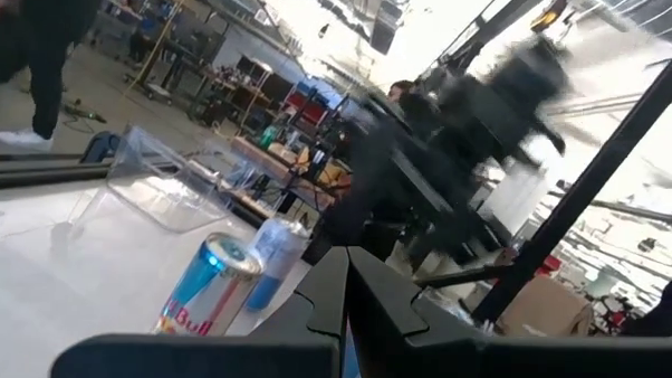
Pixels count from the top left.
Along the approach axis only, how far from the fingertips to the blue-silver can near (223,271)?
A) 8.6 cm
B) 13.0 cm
B) 13.0 cm

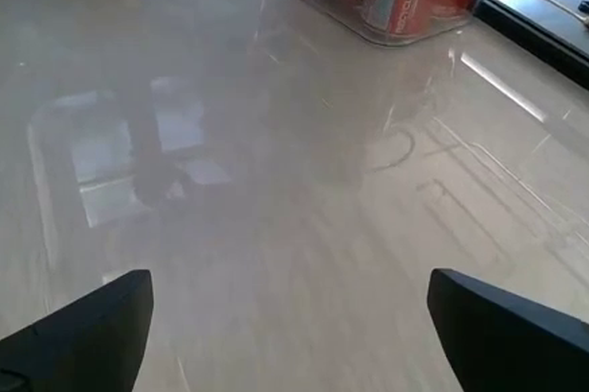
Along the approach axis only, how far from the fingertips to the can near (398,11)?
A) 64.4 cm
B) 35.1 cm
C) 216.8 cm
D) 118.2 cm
B) 35.1 cm

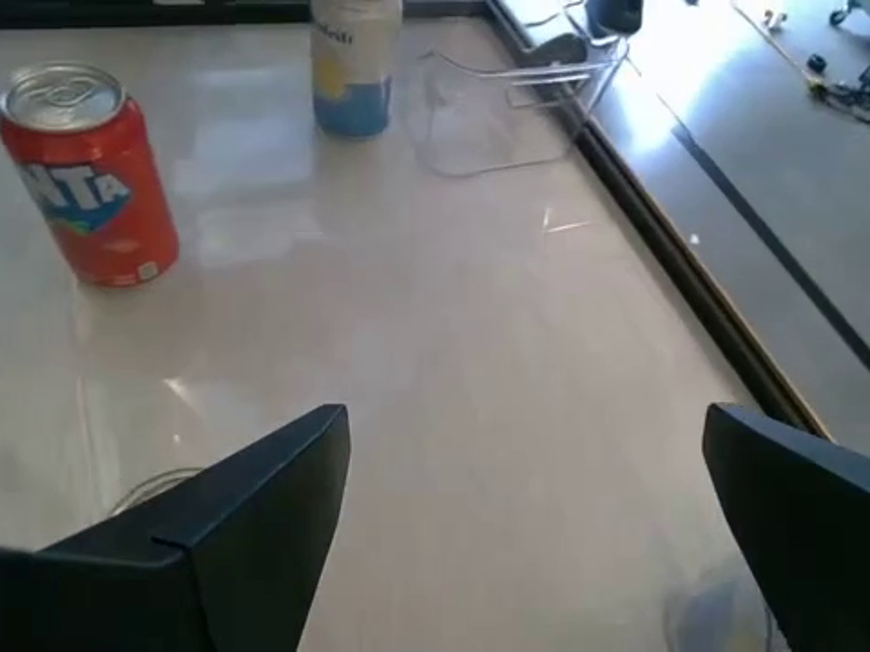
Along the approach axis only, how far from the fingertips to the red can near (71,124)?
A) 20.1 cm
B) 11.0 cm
A) 20.1 cm

